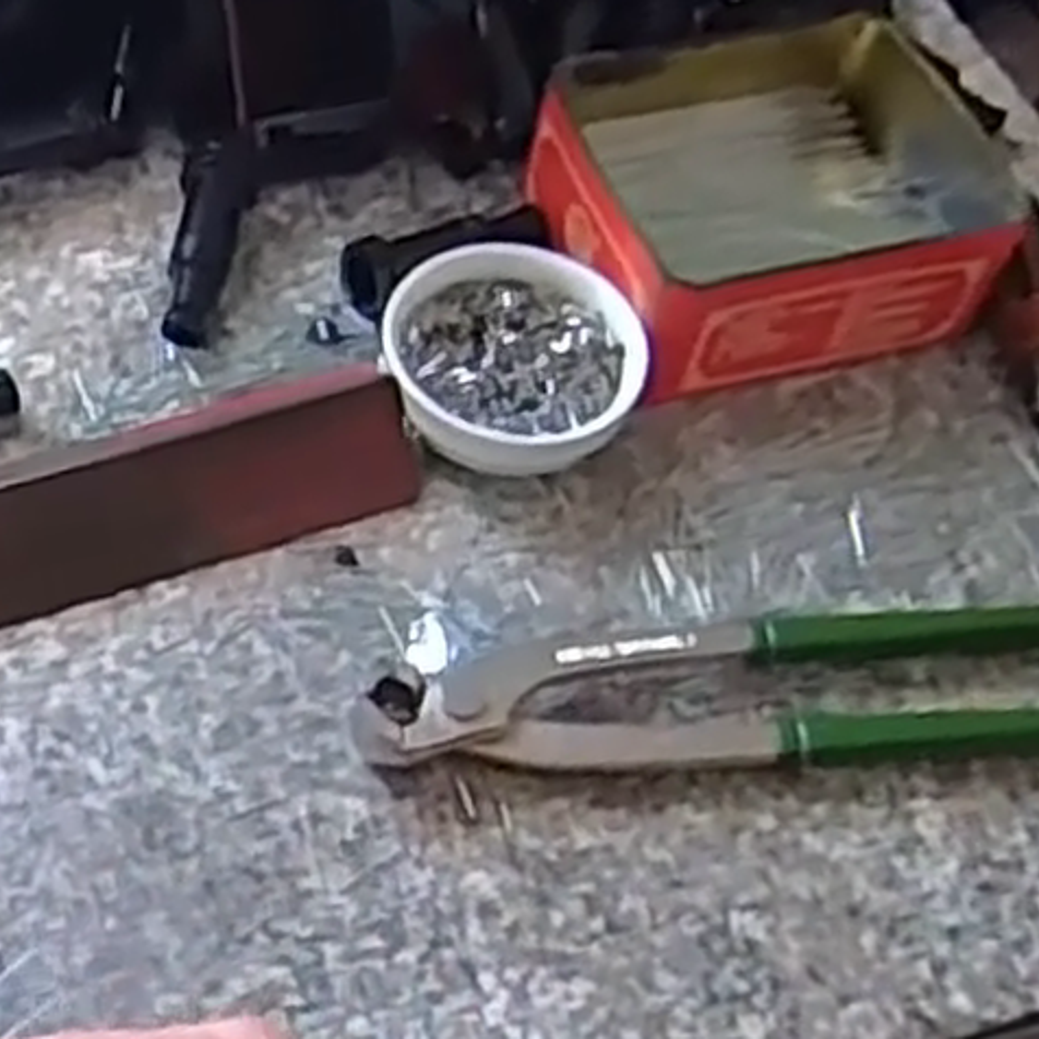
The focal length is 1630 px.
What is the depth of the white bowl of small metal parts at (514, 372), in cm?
46.2
